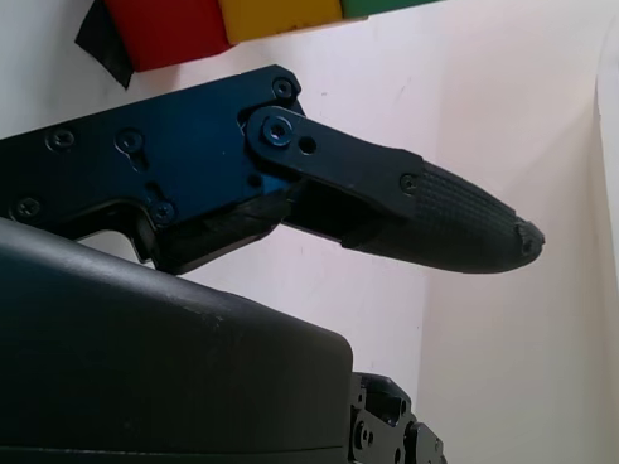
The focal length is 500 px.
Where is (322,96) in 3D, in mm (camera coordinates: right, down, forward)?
(10, -109, 394)

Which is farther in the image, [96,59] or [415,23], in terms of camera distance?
[415,23]

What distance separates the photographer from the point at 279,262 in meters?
0.331

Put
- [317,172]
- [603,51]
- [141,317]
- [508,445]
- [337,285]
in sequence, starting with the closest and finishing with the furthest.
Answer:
[141,317]
[317,172]
[337,285]
[508,445]
[603,51]

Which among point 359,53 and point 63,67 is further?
point 359,53

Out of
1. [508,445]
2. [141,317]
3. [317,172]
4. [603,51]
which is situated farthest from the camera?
[603,51]

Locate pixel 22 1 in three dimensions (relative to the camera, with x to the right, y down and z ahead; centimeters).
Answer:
(-10.3, -8.2, 17.4)

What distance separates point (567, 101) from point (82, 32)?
3.058ft

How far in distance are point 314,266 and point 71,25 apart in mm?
235

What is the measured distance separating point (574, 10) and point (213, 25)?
1.068 meters

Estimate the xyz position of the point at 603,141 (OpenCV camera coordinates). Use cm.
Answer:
(44.5, -13.7, 73.9)

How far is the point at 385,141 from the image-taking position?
21.25 inches

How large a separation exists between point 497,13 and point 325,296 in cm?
90.5

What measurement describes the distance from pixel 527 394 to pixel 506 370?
3.8 centimetres

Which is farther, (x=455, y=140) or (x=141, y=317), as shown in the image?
(x=455, y=140)

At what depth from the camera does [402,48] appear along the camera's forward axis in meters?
0.625

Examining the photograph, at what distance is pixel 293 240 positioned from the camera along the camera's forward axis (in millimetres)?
348

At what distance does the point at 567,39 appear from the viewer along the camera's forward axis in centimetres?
97.0

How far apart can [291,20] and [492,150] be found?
774mm

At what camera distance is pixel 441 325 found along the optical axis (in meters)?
0.683

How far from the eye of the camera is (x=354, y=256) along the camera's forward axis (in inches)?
17.69

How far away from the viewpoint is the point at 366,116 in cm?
48.9

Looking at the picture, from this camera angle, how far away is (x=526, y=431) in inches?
24.64
